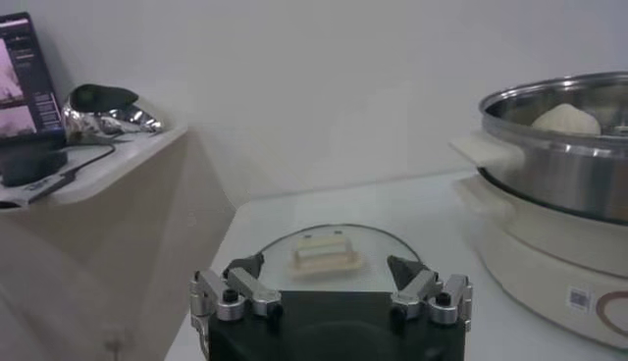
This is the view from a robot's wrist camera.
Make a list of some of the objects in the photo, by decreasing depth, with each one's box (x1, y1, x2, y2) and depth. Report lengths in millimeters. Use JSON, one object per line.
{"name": "laptop", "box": [0, 13, 65, 162], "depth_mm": 674}
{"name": "dark green object", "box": [70, 84, 138, 113], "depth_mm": 618}
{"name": "glass pot lid", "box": [259, 224, 418, 292], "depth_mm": 460}
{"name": "dark green object", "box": [0, 151, 68, 187], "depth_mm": 448}
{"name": "white electric cooker", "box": [455, 175, 628, 348], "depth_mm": 309}
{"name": "stainless steel steamer pot", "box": [451, 73, 628, 225], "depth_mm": 266}

